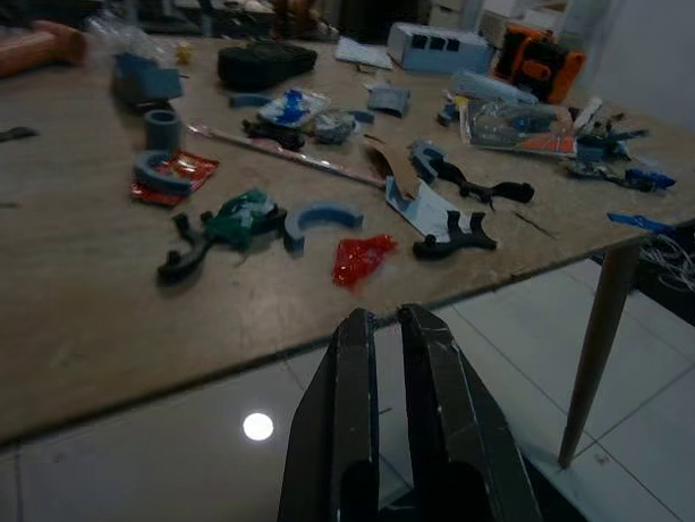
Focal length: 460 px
### I want to know how far the spot at column 421, row 191 is from the camera.
roughly 17 inches

### please estimate depth for the red wrapper at column 363, row 259
(Use 'absent' if it's out of view.)
roughly 13 inches

